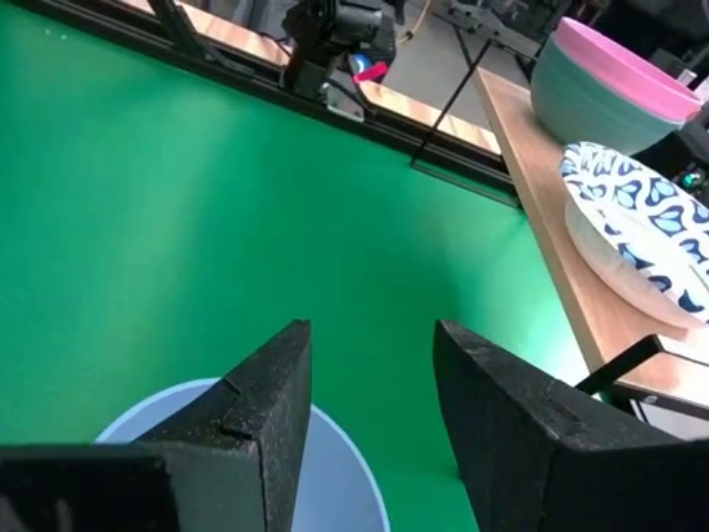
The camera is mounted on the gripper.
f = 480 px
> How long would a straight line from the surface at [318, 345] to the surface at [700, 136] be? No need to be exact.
I get 3755 millimeters.
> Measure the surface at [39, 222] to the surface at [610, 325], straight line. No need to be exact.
They're about 400 millimeters apart.
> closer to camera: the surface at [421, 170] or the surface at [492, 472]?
Pretty sure it's the surface at [492, 472].
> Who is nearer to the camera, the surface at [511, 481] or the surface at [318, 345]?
The nearer one is the surface at [511, 481].
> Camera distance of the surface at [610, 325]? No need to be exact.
I'd estimate 299 millimeters.
